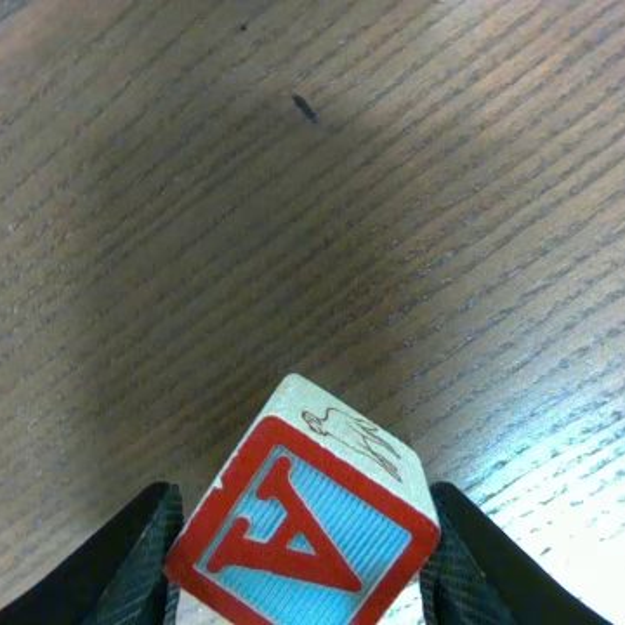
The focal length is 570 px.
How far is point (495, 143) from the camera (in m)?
0.10
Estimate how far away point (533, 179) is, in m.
0.10
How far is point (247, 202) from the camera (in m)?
0.10
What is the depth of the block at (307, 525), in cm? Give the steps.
Real size ≈ 2.9 cm
Opposite edges: (222, 467), (401, 590)
Apparent size = sqrt((401 - 222)^2 + (590 - 467)^2) = 217 px
Depth = focal length * real size / apparent size = 570 * 2.9 / 217 = 7.6 cm
